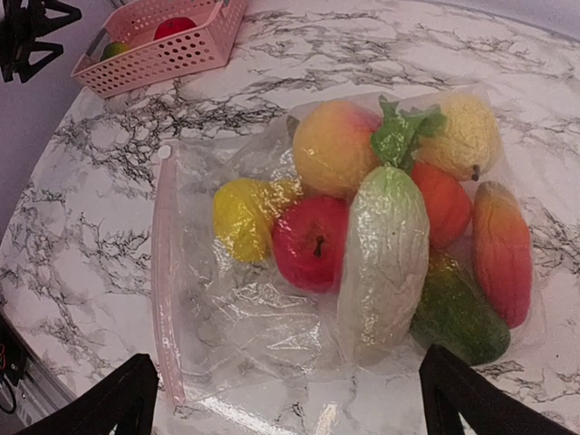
Input: If the yellow fruit @ (466,149) tows the orange-yellow fruit @ (335,156) behind it, which way is the pair heading in the image, left or right?
A. left
B. right
Output: B
Input: Is the orange-yellow fruit @ (335,156)'s pixel column index in the image higher than the yellow fruit @ (466,149)'s?
A. yes
B. no
Output: B
